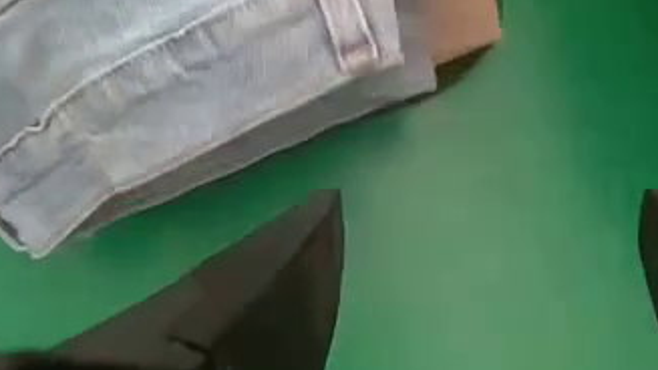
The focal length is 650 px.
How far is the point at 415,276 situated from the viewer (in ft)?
1.11

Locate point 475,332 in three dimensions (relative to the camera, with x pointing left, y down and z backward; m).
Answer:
(-0.075, 0.075, -0.332)

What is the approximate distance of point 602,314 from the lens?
1.096 ft

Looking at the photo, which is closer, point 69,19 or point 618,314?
point 69,19

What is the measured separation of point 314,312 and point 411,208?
0.25 meters

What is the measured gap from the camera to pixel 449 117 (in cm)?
35.4

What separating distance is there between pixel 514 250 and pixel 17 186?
228 millimetres

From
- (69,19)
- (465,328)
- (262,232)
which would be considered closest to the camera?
(262,232)

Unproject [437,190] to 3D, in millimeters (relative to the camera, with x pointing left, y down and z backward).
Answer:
(-58, 3, -346)

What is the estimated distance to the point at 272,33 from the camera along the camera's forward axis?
252mm

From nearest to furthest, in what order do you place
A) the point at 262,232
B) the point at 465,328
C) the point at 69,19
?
the point at 262,232 → the point at 69,19 → the point at 465,328

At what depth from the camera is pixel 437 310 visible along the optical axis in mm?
334

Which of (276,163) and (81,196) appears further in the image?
(276,163)

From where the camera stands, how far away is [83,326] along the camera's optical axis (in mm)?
334

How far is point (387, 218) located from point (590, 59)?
0.15 meters

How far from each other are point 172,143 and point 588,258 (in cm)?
22.2

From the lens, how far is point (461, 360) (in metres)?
0.33

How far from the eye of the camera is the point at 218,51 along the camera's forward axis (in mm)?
249

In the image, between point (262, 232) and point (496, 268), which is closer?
point (262, 232)

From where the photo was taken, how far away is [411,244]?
0.34 meters

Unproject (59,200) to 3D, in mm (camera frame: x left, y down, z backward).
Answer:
(100, 5, -266)

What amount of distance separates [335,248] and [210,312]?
39mm

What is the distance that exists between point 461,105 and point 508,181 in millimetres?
49
